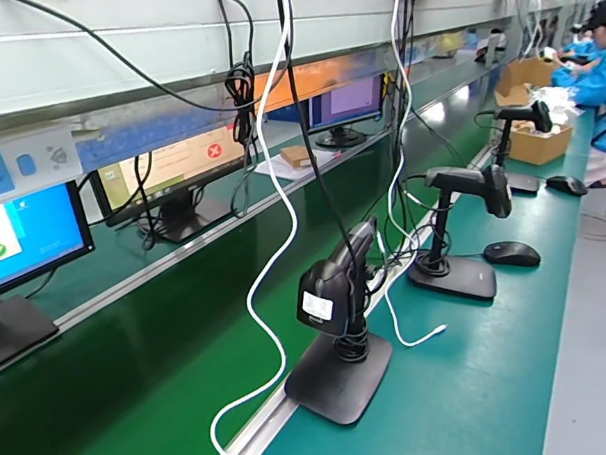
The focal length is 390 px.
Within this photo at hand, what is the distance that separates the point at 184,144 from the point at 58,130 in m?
0.67

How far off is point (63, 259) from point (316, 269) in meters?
0.58

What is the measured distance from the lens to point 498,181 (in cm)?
68.0

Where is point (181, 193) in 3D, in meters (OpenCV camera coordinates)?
(-0.341, -0.095, 1.105)

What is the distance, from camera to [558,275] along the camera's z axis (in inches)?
32.45

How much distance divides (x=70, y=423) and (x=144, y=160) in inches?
24.21

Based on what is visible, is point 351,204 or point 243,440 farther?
point 351,204

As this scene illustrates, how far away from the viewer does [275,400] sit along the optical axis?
0.58m

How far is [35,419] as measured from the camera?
2.755ft

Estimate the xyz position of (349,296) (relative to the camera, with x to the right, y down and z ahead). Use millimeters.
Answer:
(56, 81, 467)

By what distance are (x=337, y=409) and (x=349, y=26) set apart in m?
0.58

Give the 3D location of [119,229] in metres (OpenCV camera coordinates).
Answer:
(-0.498, 0.005, 1.066)

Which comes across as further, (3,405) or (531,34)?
(531,34)

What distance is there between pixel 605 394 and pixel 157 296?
1678mm

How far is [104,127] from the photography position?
1.442 ft

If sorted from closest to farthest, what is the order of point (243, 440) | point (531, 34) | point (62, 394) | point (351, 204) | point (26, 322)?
point (243, 440)
point (26, 322)
point (62, 394)
point (351, 204)
point (531, 34)

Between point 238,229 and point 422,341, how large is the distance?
567mm

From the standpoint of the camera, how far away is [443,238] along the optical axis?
0.79m

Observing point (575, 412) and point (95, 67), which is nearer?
point (95, 67)

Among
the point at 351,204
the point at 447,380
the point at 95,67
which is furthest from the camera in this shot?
the point at 351,204

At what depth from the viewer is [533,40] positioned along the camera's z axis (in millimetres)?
1799

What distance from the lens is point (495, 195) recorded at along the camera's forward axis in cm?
67.7

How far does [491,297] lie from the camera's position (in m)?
0.76
